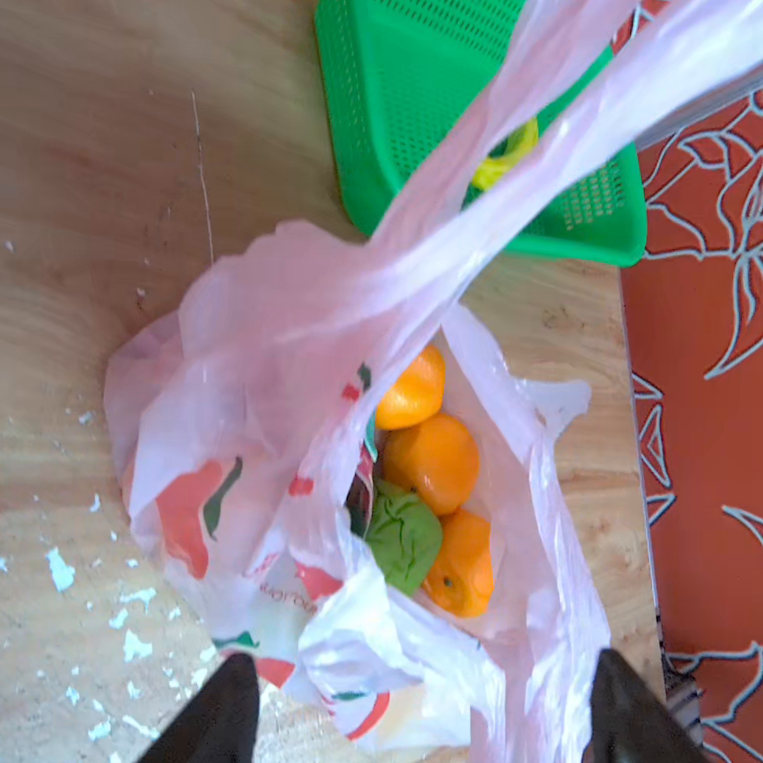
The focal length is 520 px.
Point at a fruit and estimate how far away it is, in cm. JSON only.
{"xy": [432, 456], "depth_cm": 35.3}
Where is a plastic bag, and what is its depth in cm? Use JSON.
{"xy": [478, 683], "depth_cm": 21.1}
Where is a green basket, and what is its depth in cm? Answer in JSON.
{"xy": [421, 3], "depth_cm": 46.8}
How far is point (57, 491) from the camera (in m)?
0.270
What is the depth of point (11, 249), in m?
0.272
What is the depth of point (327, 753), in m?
0.342
